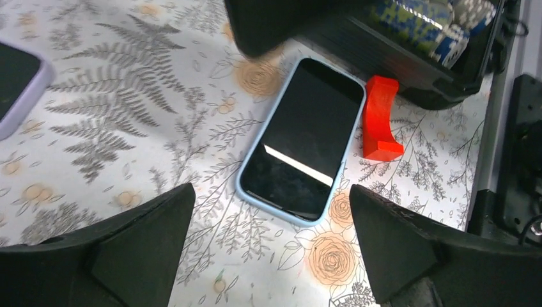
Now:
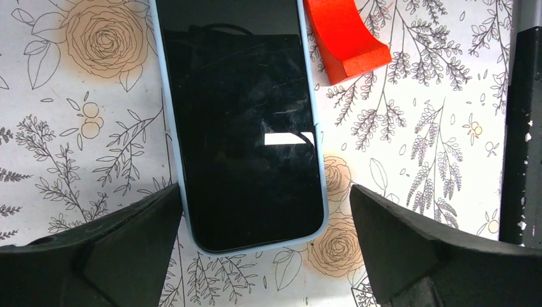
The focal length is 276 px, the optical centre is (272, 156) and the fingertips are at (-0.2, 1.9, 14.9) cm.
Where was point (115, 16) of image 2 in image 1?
[268, 70]
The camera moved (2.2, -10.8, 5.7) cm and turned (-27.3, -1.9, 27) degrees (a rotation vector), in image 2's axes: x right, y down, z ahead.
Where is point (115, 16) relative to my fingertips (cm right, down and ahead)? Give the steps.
Match in image 1: (268, 70)
Lens distortion: small
With the camera's turn undone = (268, 70) rotated by (27.3, 1.9, -27) degrees = (189, -95)
Shift in y = -95 - 16 = -111 px
Pixels from centre = -95 - 156 = -251 px
Depth = (focal length × move down - pixels from centre × move ahead) / shift = (276 × (-10.8) - (-251) × 5.7) / (-111) = (-2980.8 - (-1430.7)) / (-111) = -1550.1 / (-111) = 14.0 cm
Right of the camera ≈ -8.1 cm
Down from the camera ≈ -7.2 cm
Offset = (right, down, depth) - fingertips = (-8.1, -7.2, 14.0) - (-0.2, 1.9, 14.9) = (-7.9, -9.1, -0.9) cm
Between the fingers? no
